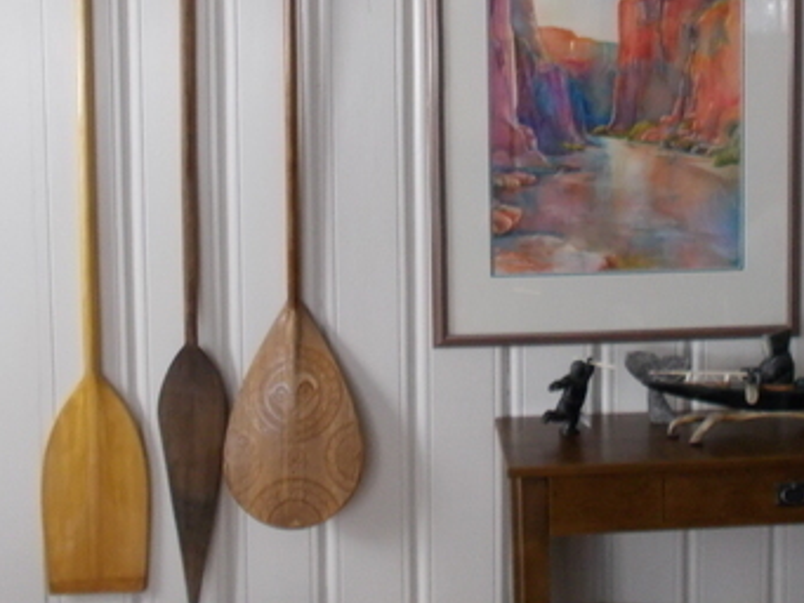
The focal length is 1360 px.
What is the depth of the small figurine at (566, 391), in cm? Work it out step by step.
Opposite edges: (591, 358), (569, 433)
Real span ≈ 15.0 cm
Apparent span = √((591 − 569)² + (433 − 358)²) = 78 px
Distance = focal length × real span ÷ apparent span = 1360 × 15.0 ÷ 78 = 261.5 cm
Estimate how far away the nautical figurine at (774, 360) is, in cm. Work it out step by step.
Opposite edges: (777, 332), (776, 387)
Real span ≈ 10.2 cm
Apparent span = √((777 − 776)² + (387 − 332)²) = 55 px
Distance = focal length × real span ÷ apparent span = 1360 × 10.2 ÷ 55 = 252.2 cm
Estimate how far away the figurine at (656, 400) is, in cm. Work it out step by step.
Opposite edges: (658, 349), (658, 423)
Real span ≈ 14.5 cm
Apparent span = 423 − 349 = 74 px
Distance = focal length × real span ÷ apparent span = 1360 × 14.5 ÷ 74 = 266.5 cm
